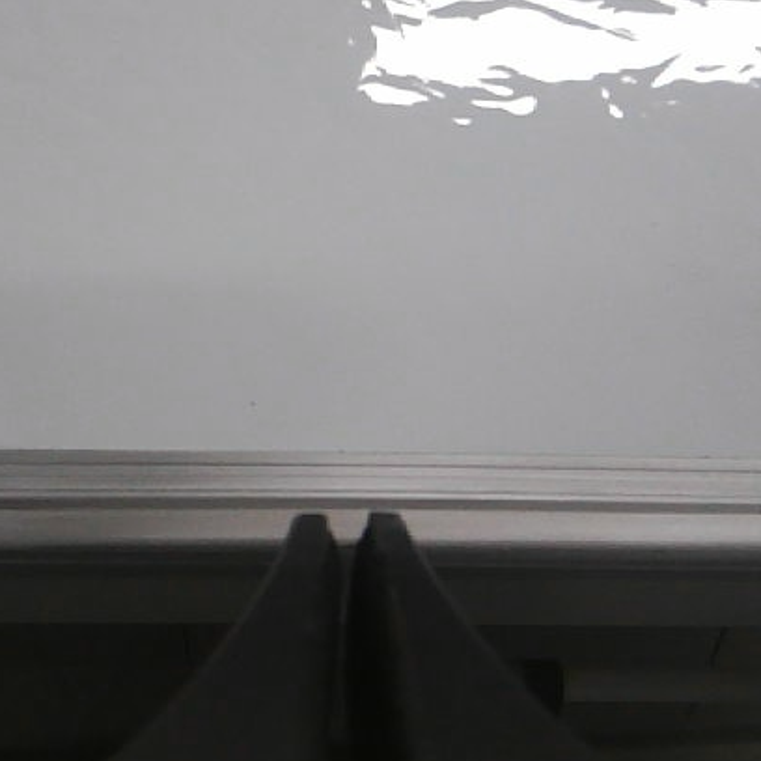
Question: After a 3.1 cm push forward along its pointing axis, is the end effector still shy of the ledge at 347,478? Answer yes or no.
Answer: Yes

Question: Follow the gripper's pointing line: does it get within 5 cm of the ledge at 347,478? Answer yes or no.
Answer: Yes

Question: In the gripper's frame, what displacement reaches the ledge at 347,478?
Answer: Right by 0.1 cm, then down by 2.2 cm, then forward by 6.3 cm

